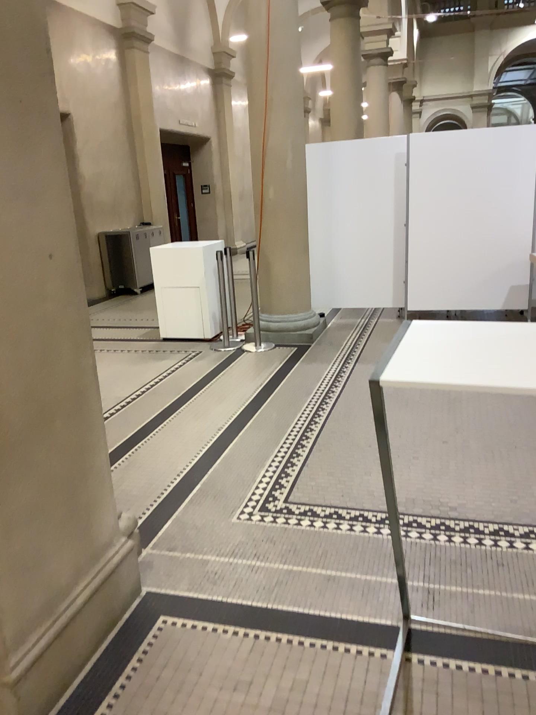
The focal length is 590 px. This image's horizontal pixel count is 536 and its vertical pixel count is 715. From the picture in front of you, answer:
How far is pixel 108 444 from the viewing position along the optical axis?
147 inches

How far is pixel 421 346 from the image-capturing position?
1.56 metres

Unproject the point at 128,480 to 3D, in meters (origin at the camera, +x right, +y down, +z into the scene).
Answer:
(-0.76, 0.72, 3.25)

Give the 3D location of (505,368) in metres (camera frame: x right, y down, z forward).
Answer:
(0.55, 0.04, 1.37)

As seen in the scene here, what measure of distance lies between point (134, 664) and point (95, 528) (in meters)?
0.47

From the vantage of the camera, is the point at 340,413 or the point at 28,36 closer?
the point at 28,36

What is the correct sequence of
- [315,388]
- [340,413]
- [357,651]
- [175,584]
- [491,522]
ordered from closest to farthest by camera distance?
[357,651]
[175,584]
[491,522]
[340,413]
[315,388]

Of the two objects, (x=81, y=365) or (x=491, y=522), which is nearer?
(x=81, y=365)

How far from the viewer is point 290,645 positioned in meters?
2.03

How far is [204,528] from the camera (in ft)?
9.16

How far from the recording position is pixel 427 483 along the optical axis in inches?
120

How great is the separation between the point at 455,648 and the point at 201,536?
3.95ft

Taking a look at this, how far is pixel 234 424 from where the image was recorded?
13.0 ft

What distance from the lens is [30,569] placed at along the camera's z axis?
179cm

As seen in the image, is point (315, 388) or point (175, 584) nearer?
point (175, 584)

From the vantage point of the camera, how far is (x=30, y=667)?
5.77ft

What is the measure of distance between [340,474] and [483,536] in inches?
32.9

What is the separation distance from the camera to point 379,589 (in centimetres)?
228

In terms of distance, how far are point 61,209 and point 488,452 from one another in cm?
261

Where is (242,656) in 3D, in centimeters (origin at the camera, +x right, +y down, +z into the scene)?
(-8, 103, 200)

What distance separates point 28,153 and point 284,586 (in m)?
1.79

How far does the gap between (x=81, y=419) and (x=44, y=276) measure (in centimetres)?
49

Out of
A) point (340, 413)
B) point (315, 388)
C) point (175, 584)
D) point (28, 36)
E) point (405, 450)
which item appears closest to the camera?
point (28, 36)
